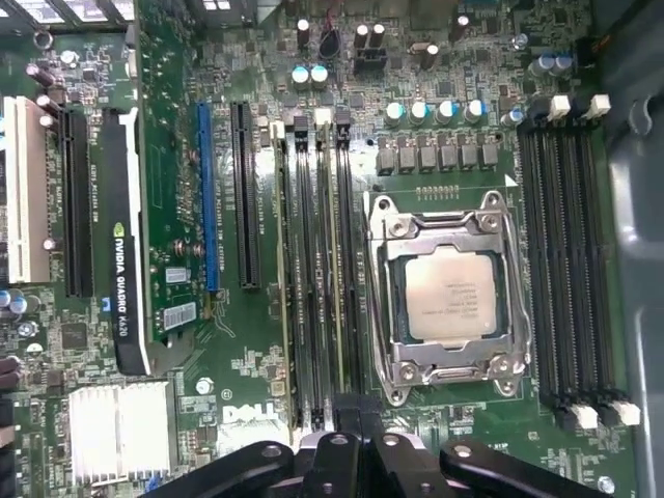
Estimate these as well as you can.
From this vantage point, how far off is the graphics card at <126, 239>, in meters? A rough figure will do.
0.13
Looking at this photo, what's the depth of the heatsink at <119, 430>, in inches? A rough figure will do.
7
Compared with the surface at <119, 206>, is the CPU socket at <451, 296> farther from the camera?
Yes
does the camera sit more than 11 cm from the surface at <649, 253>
Yes
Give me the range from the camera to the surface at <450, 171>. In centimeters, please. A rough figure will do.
21
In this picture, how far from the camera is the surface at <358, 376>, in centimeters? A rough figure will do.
20
